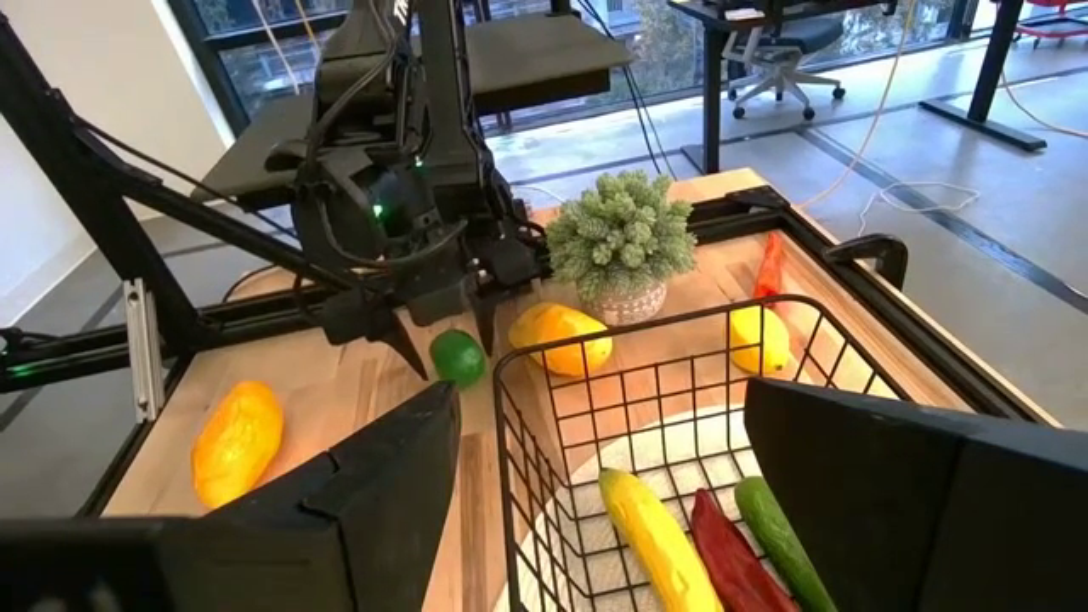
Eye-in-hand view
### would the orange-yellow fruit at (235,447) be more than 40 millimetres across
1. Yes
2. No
1

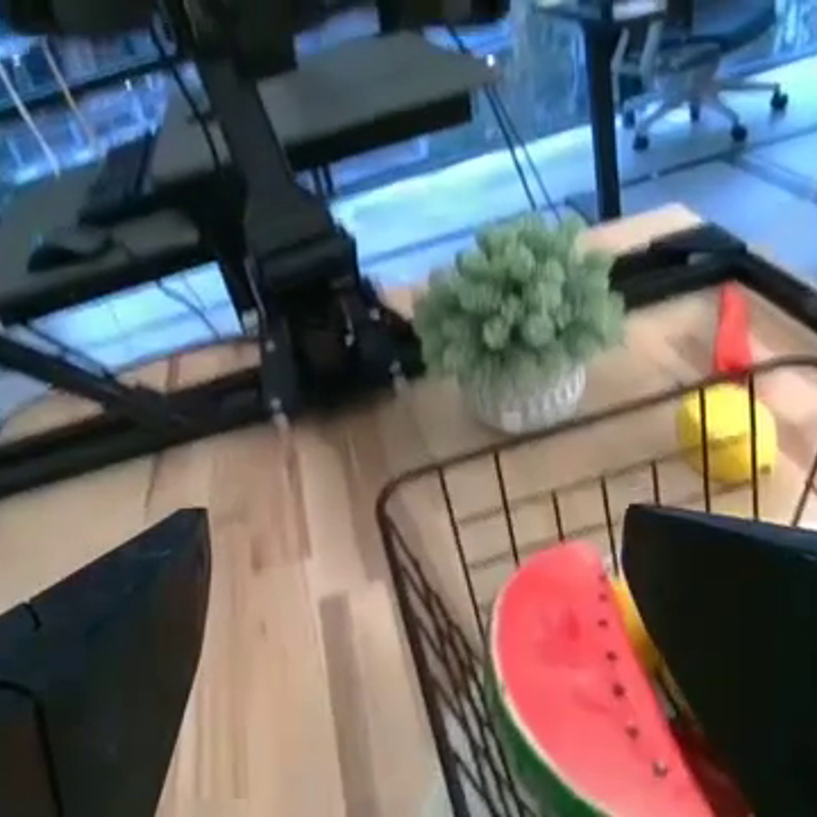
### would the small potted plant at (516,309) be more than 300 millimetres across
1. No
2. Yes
1

